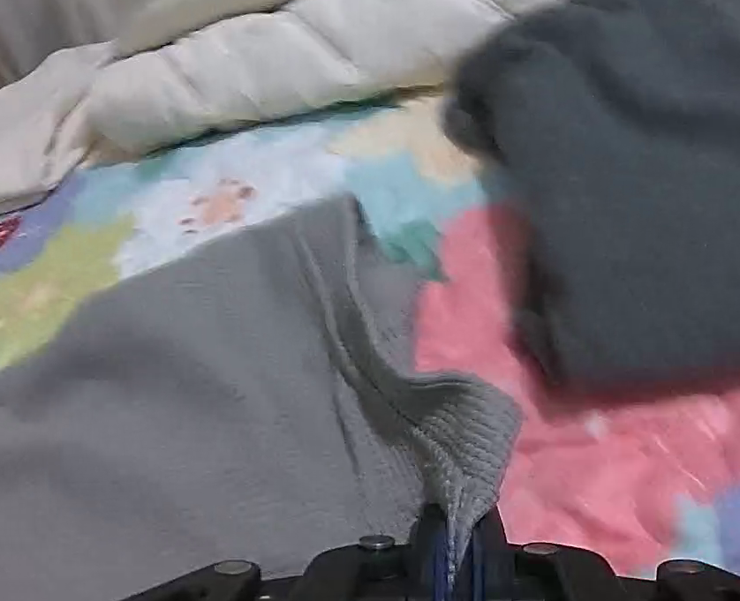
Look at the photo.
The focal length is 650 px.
What's the z-distance of pixel (x=591, y=377) from the camera? Measure in millimetres. Roughly is fine. Format: JSON Answer: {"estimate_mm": 172}
What distance separates pixel (x=562, y=48) from the camera? Measure in millimetres. Roughly is fine. Format: JSON Answer: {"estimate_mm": 252}
what is distance of pixel (x=216, y=109) to the camera
Measure in millimetres. Roughly is fine. Format: JSON Answer: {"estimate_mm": 399}
